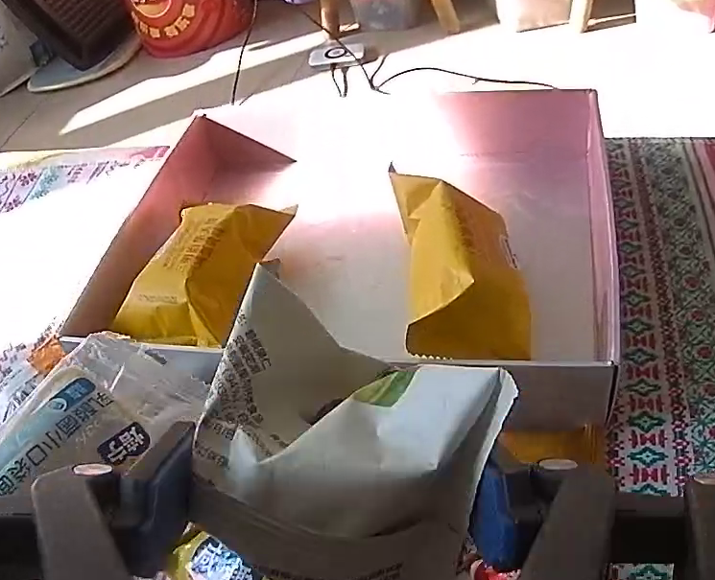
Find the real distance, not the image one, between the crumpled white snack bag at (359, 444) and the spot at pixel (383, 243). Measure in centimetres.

About 27.4 cm.

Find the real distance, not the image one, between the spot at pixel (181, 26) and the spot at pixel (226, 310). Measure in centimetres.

About 113.2 cm.

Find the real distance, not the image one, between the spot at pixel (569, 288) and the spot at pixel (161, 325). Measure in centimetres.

About 19.6 cm.

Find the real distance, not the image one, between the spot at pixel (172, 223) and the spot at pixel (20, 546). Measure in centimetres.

About 34.3 cm.

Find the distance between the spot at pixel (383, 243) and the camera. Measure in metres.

About 0.389 m.

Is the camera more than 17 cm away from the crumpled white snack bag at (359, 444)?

Nope.

